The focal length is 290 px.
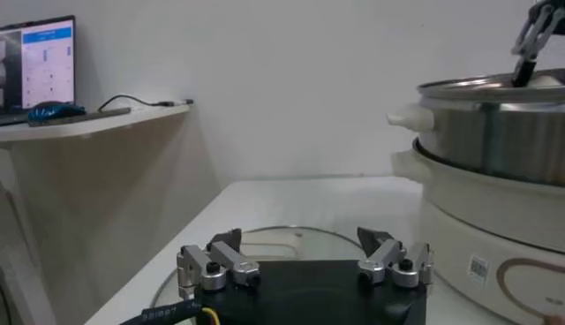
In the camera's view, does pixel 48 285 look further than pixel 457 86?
Yes

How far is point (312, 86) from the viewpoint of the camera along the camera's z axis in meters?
0.67

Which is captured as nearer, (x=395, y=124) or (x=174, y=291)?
(x=395, y=124)

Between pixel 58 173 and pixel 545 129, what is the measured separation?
1.10 meters

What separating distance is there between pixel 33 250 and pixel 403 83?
4.097 ft

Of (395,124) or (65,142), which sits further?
(65,142)

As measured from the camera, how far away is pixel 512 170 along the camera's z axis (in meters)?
0.23

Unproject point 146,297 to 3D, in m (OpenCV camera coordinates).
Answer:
(-0.176, 0.167, 0.364)

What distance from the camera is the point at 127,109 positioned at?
58.9 centimetres

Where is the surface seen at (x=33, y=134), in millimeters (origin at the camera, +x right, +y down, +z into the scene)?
(-392, -48, 448)

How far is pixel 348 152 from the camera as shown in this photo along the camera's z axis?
2.273 ft

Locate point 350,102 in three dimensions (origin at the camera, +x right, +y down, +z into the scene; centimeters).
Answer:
(14.7, -14.4, 65.9)

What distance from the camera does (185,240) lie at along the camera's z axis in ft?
1.61

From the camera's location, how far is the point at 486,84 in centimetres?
41.0

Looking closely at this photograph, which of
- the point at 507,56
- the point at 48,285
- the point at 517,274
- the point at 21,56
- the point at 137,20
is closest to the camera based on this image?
the point at 517,274

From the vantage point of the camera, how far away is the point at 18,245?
34.37 inches

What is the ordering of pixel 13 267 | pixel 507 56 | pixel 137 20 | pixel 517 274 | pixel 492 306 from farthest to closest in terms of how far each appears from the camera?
pixel 13 267
pixel 137 20
pixel 507 56
pixel 492 306
pixel 517 274

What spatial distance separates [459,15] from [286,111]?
0.40 metres

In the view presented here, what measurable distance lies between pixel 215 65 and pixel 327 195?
1.333ft

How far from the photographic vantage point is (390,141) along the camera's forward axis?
26.29 inches

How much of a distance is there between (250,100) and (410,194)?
1.367 ft

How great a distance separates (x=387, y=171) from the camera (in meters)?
0.69

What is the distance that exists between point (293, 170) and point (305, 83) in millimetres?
214
